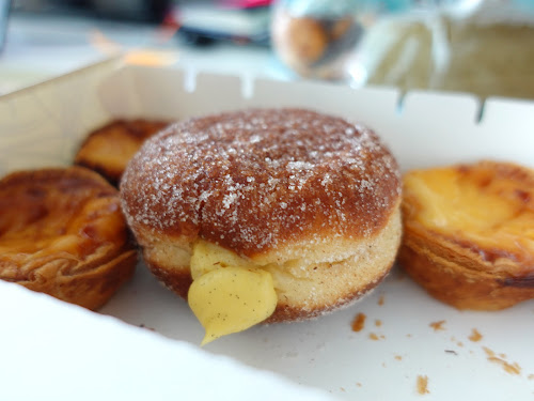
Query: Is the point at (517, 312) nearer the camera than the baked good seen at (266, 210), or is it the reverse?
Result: The baked good seen at (266, 210).
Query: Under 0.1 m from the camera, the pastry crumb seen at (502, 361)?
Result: Nope.
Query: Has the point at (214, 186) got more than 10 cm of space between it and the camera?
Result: Yep.
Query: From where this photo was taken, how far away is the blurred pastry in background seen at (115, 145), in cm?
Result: Roughly 31.8 cm.
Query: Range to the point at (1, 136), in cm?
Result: Roughly 28.0 cm.
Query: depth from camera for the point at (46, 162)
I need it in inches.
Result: Roughly 11.9 in.
